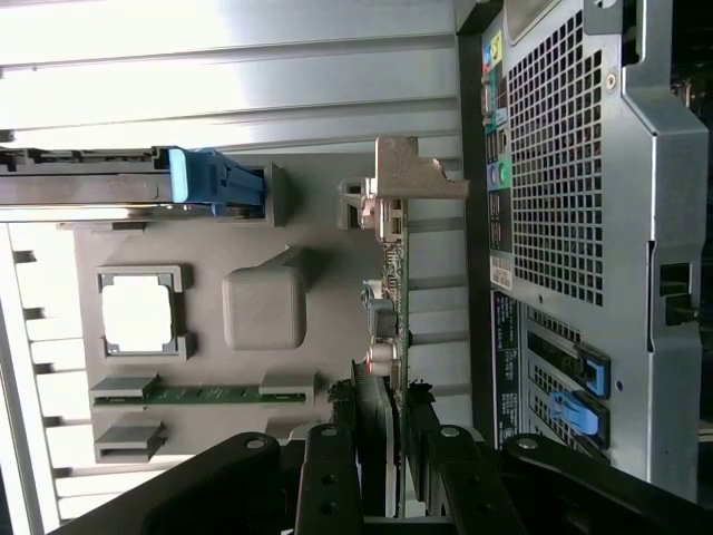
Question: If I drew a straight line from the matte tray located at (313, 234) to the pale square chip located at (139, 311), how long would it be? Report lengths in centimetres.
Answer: Looks like 12.3 centimetres.

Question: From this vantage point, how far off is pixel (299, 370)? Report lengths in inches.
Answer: It's about 12.0 inches away.

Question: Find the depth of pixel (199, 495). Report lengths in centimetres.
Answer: Somewhere near 8.3 centimetres.

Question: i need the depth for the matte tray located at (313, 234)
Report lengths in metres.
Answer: Around 0.295 metres.

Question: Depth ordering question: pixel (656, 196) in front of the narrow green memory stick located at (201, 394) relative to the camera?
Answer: yes

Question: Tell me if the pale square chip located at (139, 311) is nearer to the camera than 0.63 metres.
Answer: yes

